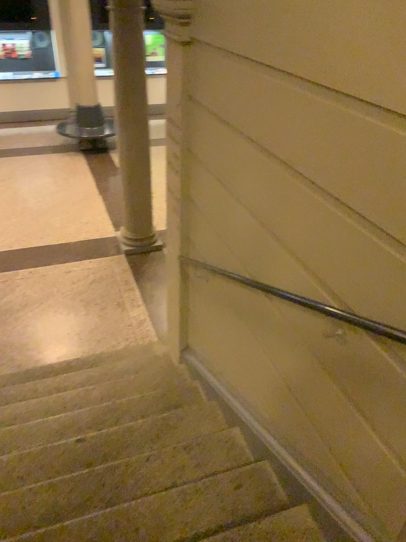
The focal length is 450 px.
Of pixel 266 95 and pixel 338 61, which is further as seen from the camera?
pixel 266 95

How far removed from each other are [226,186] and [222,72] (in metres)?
0.51

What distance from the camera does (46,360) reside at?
4.11 meters

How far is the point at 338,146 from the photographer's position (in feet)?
4.34

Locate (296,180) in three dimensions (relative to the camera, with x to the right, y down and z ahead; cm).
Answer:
(33, -30, 158)

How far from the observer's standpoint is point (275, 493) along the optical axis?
2041 millimetres

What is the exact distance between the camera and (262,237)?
1.90m

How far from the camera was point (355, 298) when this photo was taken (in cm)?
138

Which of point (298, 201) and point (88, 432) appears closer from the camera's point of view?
point (298, 201)

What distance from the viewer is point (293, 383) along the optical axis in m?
1.84

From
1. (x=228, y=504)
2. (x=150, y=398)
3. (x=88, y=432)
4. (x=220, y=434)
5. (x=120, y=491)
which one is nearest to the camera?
(x=228, y=504)

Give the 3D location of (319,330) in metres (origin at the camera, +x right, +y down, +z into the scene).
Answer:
(0.42, 0.23, 1.61)

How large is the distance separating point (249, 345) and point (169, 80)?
1.57 meters

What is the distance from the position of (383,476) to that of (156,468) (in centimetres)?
129

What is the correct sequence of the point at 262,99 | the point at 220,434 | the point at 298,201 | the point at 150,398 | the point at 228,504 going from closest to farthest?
the point at 298,201, the point at 262,99, the point at 228,504, the point at 220,434, the point at 150,398

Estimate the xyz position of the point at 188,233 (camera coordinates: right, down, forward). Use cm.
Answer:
(-9, -20, 283)

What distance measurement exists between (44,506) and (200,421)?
0.99 metres

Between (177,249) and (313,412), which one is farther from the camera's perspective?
(177,249)

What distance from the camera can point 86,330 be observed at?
4.64 m

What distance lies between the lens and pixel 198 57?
225cm

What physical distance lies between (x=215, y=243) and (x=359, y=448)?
1.27m

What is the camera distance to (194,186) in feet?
8.50

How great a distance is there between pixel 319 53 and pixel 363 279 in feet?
2.25
